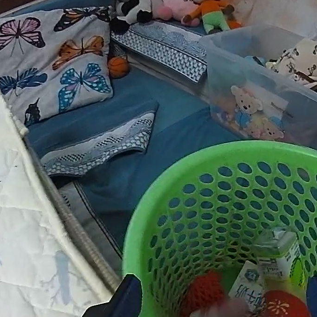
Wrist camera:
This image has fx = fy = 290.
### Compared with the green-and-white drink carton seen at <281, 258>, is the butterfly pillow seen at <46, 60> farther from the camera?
Yes.

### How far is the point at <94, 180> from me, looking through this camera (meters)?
0.706

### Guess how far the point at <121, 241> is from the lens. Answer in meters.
0.573

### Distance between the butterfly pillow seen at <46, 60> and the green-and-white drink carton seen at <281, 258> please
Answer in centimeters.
101.0

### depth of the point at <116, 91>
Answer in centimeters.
103.1

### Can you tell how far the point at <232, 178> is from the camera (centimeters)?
31.0

